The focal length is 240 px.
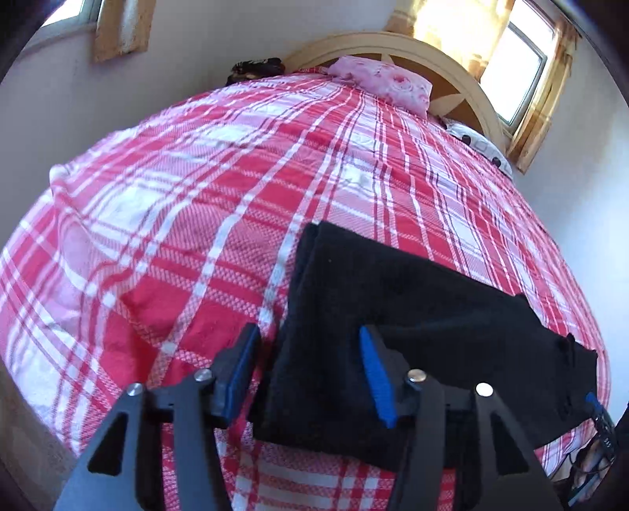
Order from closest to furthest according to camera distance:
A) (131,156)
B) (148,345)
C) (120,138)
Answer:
(148,345) < (131,156) < (120,138)

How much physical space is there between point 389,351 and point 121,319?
0.409 feet

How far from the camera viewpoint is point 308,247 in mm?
134

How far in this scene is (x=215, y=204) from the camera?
15.8 centimetres

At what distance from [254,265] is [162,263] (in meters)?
0.056

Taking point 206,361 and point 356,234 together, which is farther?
point 356,234

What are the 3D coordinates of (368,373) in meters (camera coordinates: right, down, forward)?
(0.026, 0.045, 0.093)

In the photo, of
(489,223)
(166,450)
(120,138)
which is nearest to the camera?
(166,450)

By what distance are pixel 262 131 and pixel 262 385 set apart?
28.1 centimetres

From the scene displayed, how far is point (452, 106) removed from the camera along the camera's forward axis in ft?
3.911

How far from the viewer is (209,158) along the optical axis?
19.6cm

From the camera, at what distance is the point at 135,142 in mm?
197

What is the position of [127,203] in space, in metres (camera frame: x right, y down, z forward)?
(-0.134, -0.048, 0.137)

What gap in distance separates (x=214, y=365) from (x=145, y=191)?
0.149 metres

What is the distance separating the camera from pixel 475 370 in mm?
124

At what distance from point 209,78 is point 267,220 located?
1.744 m

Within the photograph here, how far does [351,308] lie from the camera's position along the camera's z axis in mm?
120

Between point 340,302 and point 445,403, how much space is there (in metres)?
0.071

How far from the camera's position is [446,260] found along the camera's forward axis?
0.212m

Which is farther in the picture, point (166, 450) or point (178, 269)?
point (178, 269)

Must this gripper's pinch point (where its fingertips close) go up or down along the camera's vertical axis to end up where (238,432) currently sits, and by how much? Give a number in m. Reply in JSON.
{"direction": "down", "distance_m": 0.039}

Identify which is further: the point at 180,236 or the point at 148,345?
the point at 180,236

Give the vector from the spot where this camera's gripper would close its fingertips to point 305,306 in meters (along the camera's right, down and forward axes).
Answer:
(-0.001, -0.016, -0.016)

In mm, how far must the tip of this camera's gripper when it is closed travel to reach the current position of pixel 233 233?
76

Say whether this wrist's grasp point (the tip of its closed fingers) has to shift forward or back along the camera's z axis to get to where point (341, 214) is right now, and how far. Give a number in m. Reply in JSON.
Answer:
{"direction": "forward", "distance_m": 0.068}

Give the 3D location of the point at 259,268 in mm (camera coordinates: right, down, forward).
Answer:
(-28, 0, 140)

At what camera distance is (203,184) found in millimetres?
169
